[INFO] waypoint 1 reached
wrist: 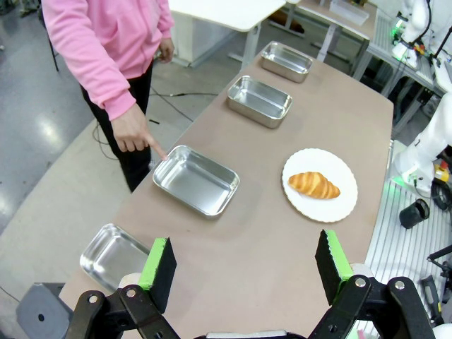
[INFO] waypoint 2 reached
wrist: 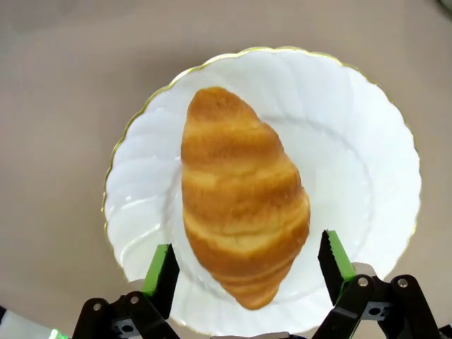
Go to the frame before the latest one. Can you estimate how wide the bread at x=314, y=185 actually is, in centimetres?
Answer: 6.8 cm
